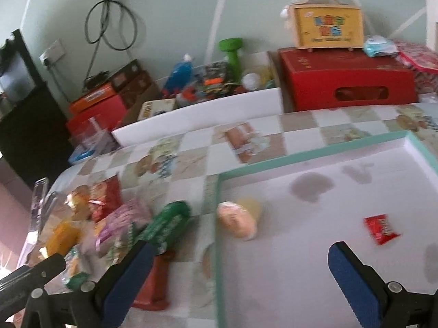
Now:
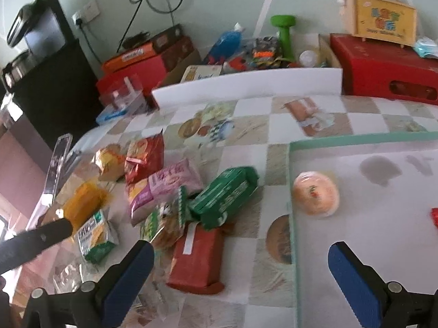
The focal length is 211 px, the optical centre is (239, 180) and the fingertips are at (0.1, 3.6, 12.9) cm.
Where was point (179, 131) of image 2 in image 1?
[135, 170]
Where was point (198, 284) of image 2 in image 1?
[146, 302]
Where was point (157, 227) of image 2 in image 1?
[114, 258]
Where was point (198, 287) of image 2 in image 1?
[147, 305]
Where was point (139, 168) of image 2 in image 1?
[103, 207]
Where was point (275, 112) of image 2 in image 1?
[215, 142]
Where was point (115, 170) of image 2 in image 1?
[84, 211]
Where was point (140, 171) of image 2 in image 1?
[103, 210]
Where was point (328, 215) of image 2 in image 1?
[250, 238]
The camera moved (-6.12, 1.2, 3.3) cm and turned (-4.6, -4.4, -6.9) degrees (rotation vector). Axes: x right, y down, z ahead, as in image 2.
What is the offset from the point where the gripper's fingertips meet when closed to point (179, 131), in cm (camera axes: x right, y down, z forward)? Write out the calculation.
In image 1: (135, 170)
Lens distortion: too large to triangulate
Depth by eye ≈ 34.2 cm
Right of the camera ≈ -10.1 cm
Down from the camera ≈ -8.4 cm
From the fingertips = (right, down, depth) − fingertips = (-10.1, -8.4, 34.2) − (0.1, 3.6, 12.9) = (-10.2, -12.0, 21.3) cm
Is that point where the fingertips would close? no
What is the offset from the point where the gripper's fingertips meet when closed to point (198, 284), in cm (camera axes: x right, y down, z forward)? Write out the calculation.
In image 1: (146, 302)
Lens distortion: too large to triangulate
Depth by eye ≈ 15.9 cm
Right of the camera ≈ -3.4 cm
Down from the camera ≈ 8.7 cm
From the fingertips = (right, down, depth) − fingertips = (-3.4, 8.7, 15.9) − (0.1, 3.6, 12.9) = (-3.5, 5.1, 3.0) cm
Is that point where the fingertips would close? no
